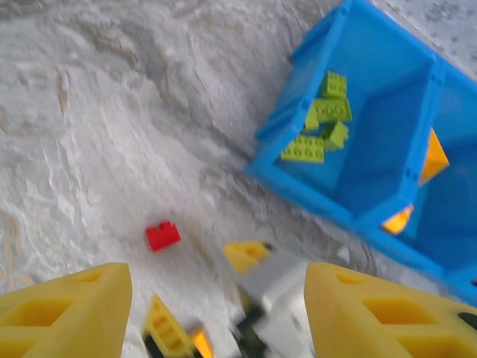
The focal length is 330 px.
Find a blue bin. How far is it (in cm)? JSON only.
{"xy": [376, 149], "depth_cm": 41.5}
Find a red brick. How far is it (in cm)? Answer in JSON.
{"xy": [162, 235], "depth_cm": 33.9}
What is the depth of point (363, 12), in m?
0.389
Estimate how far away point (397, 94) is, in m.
0.438
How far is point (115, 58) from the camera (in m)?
0.393
